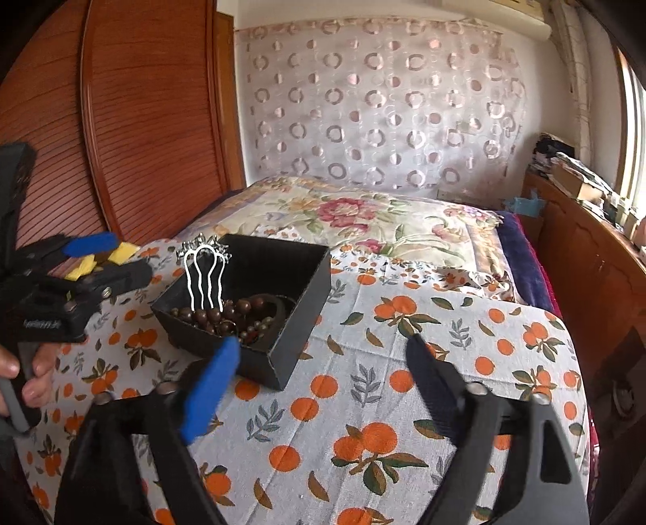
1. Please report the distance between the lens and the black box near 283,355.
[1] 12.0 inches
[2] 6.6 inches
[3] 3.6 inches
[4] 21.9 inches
[2] 6.6 inches
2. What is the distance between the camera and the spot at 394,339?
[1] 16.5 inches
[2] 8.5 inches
[2] 8.5 inches
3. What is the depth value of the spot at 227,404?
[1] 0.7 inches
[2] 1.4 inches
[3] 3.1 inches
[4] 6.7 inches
[4] 6.7 inches
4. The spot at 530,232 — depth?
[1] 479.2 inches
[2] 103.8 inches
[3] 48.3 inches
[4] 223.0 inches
[3] 48.3 inches
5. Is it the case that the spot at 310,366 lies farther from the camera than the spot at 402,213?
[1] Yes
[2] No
[2] No
